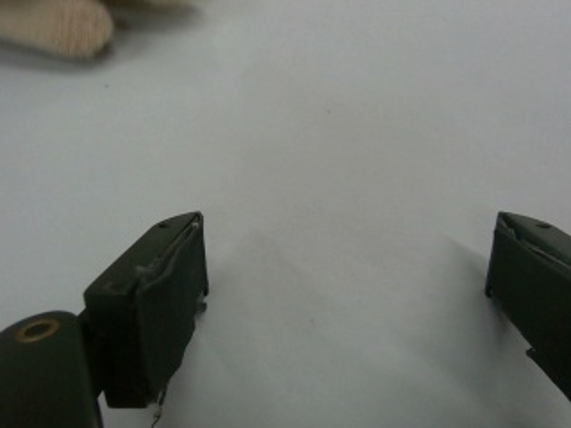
(1) Which is at less depth: point x=216, y=198 or the glove at x=34, y=24? Use a full sentence.
Solution: Of point x=216, y=198 and the glove at x=34, y=24, the one in front from the camera's view is point x=216, y=198.
(2) How far does the camera sit from point x=459, y=161 in millimetres? Use a full sentence.
Solution: Point x=459, y=161 is at a depth of 122 mm.
(3) I want the one farther from the camera, point x=402, y=198 or point x=377, y=72. Use a full sentence.
Solution: Between point x=402, y=198 and point x=377, y=72, the object deeper in the scene is point x=377, y=72.
(4) Is point x=206, y=106 more remote from the camera than point x=281, y=318?
Solution: yes
(5) Estimate the distance between the camera and point x=252, y=36. [millimetres] Use a full sentence.
Solution: The depth of point x=252, y=36 is 156 mm.
